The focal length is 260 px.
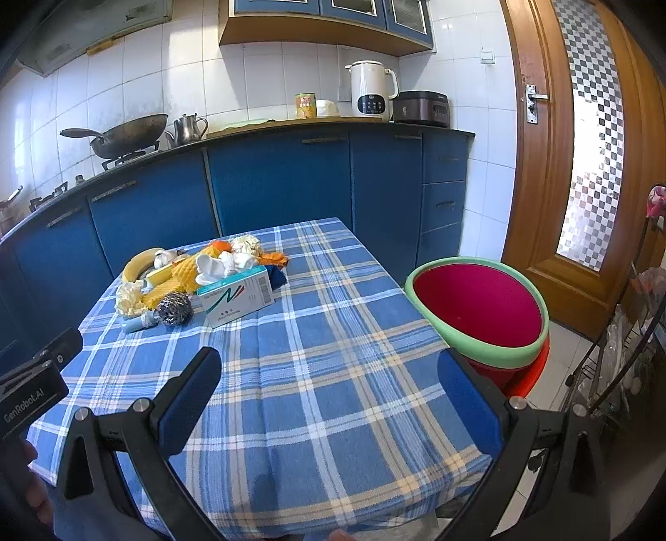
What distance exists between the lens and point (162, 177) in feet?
1.797

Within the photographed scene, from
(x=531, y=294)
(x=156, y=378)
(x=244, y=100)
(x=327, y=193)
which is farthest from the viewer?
(x=244, y=100)

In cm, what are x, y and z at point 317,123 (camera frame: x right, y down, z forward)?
(-4.2, -46.7, 68.9)

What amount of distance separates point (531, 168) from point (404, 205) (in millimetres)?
617

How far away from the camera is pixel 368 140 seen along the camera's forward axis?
81.2 cm

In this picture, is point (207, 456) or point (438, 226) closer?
point (207, 456)

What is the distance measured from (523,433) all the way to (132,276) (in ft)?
1.846

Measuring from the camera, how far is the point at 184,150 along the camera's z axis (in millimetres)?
546

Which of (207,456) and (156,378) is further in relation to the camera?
(156,378)

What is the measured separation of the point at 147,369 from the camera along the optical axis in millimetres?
220

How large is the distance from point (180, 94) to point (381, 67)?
89.5 centimetres

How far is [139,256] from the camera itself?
1.426ft

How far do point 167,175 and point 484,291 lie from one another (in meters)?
0.812

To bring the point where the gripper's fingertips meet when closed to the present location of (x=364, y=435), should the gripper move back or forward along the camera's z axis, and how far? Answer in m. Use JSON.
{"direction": "forward", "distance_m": 0.036}

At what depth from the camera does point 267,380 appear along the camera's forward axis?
0.217 meters

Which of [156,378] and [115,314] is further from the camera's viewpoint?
[115,314]

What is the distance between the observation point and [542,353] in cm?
25.9

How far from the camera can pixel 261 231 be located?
1.838 feet

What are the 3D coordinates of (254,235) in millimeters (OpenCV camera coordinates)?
(-170, -88, 543)

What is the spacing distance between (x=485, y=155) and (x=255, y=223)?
116.3cm

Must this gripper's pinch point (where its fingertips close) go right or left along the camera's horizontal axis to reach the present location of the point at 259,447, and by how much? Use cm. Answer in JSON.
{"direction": "left", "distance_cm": 5.6}

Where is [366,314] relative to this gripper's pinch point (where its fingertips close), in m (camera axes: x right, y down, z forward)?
(0.040, 0.009, 0.164)

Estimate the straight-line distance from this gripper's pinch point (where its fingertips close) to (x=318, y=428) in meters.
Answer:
0.095

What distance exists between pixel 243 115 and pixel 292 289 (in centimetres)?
106.9

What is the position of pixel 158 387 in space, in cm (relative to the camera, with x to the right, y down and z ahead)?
(-17.9, 11.6, 20.1)

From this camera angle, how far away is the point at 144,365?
0.740ft

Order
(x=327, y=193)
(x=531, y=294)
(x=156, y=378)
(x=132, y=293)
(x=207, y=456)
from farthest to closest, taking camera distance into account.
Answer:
(x=327, y=193)
(x=531, y=294)
(x=132, y=293)
(x=156, y=378)
(x=207, y=456)
